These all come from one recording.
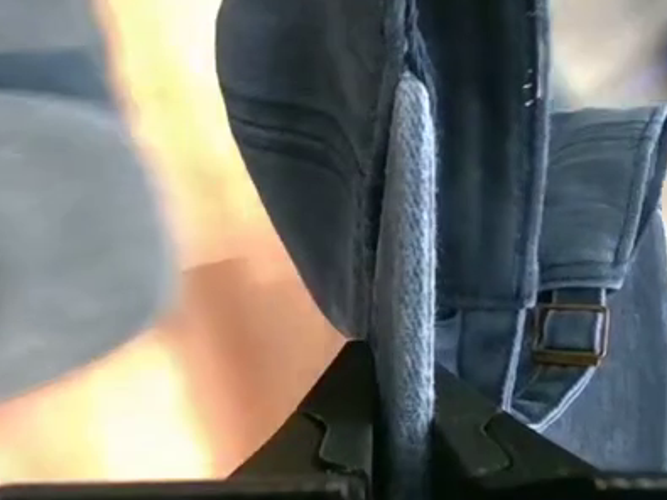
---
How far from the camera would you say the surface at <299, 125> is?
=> about 11.2 centimeters
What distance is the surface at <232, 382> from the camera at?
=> about 34.1 centimeters
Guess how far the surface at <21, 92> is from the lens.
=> about 27.0 centimeters
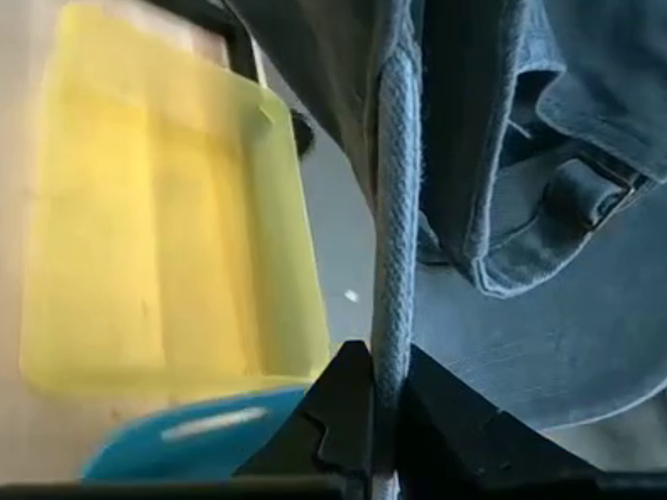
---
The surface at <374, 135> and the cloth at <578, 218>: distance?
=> about 9.5 centimeters
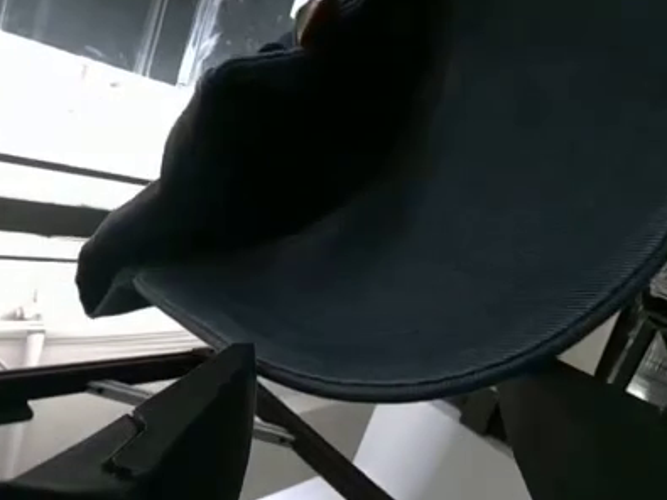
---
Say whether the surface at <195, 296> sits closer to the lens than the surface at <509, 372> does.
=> nope
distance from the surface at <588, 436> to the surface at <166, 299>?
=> about 10.3 centimeters
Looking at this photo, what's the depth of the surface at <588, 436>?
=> about 7.4 centimeters
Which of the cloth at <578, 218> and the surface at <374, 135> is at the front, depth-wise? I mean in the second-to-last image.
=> the surface at <374, 135>
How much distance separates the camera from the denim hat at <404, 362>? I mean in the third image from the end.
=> about 7.7 centimeters
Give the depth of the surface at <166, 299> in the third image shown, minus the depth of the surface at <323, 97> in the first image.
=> 3.4 centimeters
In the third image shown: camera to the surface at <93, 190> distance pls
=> about 106.8 centimeters
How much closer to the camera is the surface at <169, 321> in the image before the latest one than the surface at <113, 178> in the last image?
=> 71.2 centimeters
